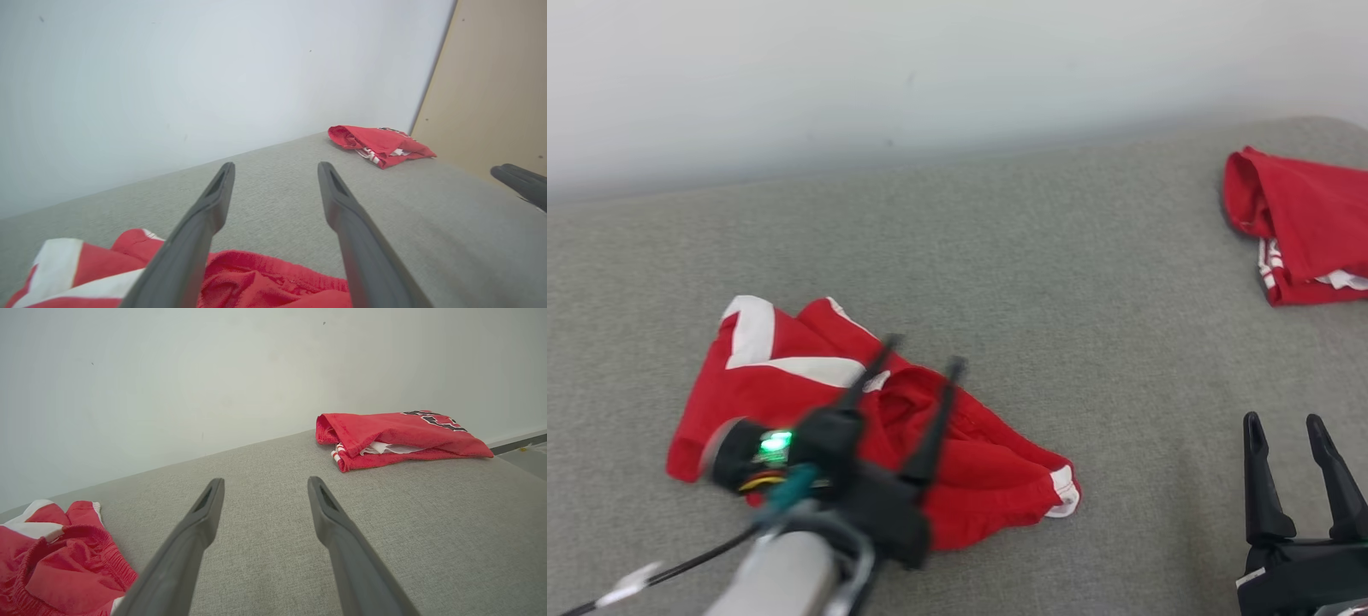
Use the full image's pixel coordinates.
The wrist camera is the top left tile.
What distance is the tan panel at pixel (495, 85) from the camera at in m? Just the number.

0.828

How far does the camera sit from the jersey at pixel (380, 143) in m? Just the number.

0.430

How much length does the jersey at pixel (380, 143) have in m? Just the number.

0.207

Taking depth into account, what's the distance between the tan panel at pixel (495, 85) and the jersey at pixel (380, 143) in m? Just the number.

0.868

